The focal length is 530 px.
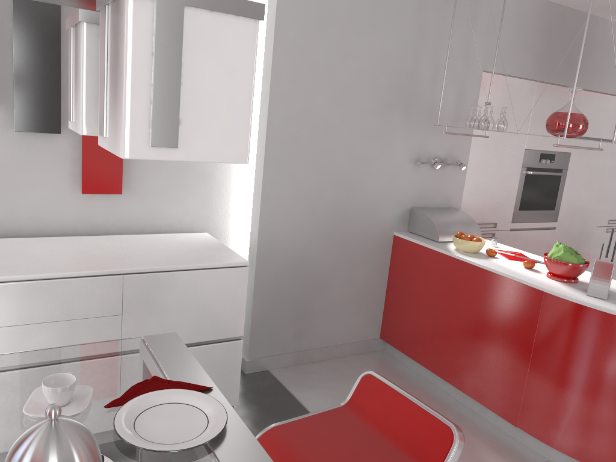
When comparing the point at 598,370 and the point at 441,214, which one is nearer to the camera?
the point at 598,370

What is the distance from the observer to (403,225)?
373cm

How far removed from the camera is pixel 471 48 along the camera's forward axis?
12.0ft

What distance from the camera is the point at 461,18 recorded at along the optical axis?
3.55m

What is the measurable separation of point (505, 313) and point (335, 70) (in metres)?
1.69

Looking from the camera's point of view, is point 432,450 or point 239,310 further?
point 239,310

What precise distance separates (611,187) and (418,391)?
2973 mm

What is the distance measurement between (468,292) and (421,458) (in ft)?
6.02

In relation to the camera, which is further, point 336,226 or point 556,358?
point 336,226

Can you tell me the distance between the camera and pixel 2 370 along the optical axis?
3.88ft

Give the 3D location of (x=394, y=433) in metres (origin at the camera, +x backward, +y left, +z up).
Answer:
(-1.52, -0.25, -0.58)

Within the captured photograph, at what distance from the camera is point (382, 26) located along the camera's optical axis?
10.7 ft

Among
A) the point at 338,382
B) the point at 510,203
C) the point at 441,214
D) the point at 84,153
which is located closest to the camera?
the point at 84,153

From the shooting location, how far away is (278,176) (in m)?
3.14

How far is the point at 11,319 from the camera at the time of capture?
7.05 feet

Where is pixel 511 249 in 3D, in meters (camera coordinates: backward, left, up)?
(-3.52, -1.34, -0.12)

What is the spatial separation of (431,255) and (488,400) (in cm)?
92

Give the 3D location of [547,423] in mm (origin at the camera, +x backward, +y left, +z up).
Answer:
(-2718, -1218, -979)

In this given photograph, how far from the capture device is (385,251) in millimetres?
3697

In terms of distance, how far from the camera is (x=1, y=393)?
43.1 inches

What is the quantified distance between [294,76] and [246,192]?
756mm

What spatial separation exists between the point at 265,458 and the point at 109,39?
0.80 metres

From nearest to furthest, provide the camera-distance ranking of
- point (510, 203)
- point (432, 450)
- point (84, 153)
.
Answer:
point (432, 450), point (84, 153), point (510, 203)
